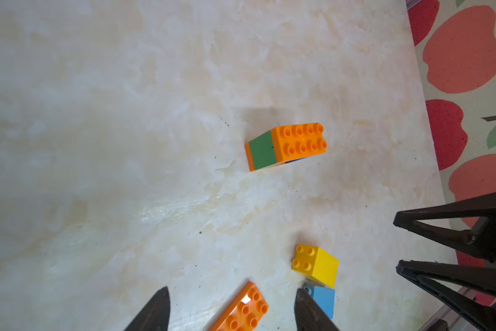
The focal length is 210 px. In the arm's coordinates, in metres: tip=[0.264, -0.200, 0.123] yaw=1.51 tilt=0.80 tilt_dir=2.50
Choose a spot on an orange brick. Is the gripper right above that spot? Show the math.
Orange brick: pixel (237, 321)
Spot straight below the gripper: (174, 258)
Error right in the picture ≈ 0.059 m
Error up in the picture ≈ -0.057 m
Picture right, in the arm's axes = (cos(yaw), sin(yaw)) = (cos(1.51), sin(1.51)) = (0.061, 0.998)
Picture up, in the arm's axes = (-sin(yaw), cos(yaw)) = (-0.998, 0.061)
Move = error right · picture right + error up · picture up = 0.059 · (0.061, 0.998) + (-0.057) · (-0.998, 0.061) = (0.060, 0.055) m
Target = tip + move = (0.264, -0.200) + (0.060, 0.055) = (0.324, -0.145) m
Length of the move = √(0.060² + 0.055²) = 0.081 m
Lined up (within 0.02 m)? 0.081 ≥ 0.02, so no
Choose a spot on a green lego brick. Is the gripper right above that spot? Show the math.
Green lego brick: pixel (261, 145)
Spot straight below the gripper: (174, 258)
Error right in the picture ≈ 0.079 m
Error up in the picture ≈ 0.105 m
Picture right, in the arm's axes = (cos(yaw), sin(yaw)) = (cos(1.51), sin(1.51)) = (0.061, 0.998)
Picture up, in the arm's axes = (-sin(yaw), cos(yaw)) = (-0.998, 0.061)
Move = error right · picture right + error up · picture up = 0.079 · (0.061, 0.998) + 0.105 · (-0.998, 0.061) = (-0.100, 0.085) m
Target = tip + move = (0.264, -0.200) + (-0.100, 0.085) = (0.164, -0.115) m
Length of the move = √((-0.100)² + 0.085²) = 0.131 m
Lined up (within 0.02 m)? 0.131 ≥ 0.02, so no
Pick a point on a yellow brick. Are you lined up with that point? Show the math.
Yellow brick: pixel (313, 263)
Spot straight below the gripper: (174, 258)
Error right in the picture ≈ 0.148 m
Error up in the picture ≈ -0.013 m
Picture right, in the arm's axes = (cos(yaw), sin(yaw)) = (cos(1.51), sin(1.51)) = (0.061, 0.998)
Picture up, in the arm's axes = (-sin(yaw), cos(yaw)) = (-0.998, 0.061)
Move = error right · picture right + error up · picture up = 0.148 · (0.061, 0.998) + (-0.013) · (-0.998, 0.061) = (0.022, 0.147) m
Target = tip + move = (0.264, -0.200) + (0.022, 0.147) = (0.286, -0.053) m
Length of the move = √(0.022² + 0.147²) = 0.149 m
Lined up (within 0.02 m)? 0.149 ≥ 0.02, so no
